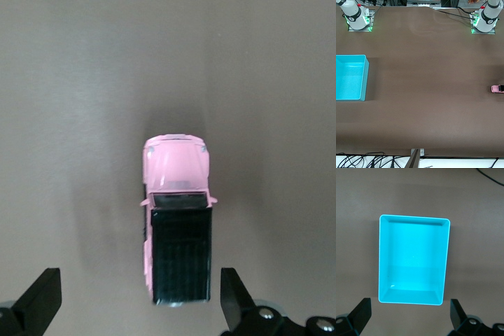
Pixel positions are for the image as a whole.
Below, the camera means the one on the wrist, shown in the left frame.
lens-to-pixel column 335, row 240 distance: 25.2 cm
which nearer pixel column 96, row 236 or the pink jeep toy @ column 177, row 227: the pink jeep toy @ column 177, row 227
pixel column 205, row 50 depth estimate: 22.1 cm
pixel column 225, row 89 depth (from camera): 22.6 cm
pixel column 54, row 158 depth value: 21.6 cm
